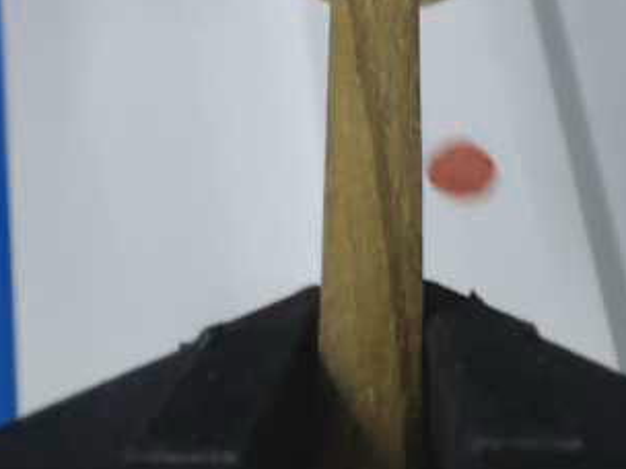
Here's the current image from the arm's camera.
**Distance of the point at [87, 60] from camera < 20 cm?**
No.

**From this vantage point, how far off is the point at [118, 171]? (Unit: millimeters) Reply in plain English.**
The point at [118, 171] sits 339 mm from the camera.

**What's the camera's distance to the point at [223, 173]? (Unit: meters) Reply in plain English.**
The camera is separated from the point at [223, 173] by 0.340 m.

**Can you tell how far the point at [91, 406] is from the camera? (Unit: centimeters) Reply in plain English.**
The camera sees the point at [91, 406] at a depth of 9.4 cm.

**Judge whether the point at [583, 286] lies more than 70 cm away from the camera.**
No.

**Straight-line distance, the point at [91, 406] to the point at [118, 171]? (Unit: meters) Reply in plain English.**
The Euclidean distance from the point at [91, 406] to the point at [118, 171] measures 0.249 m.

